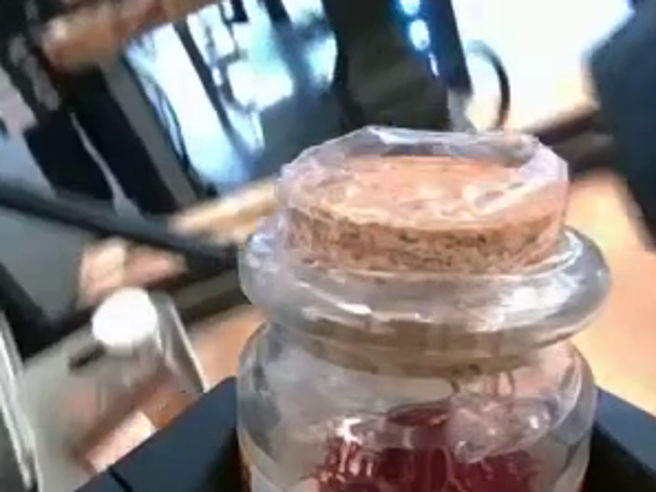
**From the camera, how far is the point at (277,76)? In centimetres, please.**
Around 287.6 cm

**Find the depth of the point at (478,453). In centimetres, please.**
Around 6.7 cm

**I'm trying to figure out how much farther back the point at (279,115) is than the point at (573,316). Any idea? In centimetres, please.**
Around 257.1 cm

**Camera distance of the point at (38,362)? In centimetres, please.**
Around 55.6 cm

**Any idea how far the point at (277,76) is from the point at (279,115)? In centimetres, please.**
Around 30.9 cm

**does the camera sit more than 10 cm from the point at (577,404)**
No

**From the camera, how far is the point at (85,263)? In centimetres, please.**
Around 78.2 cm

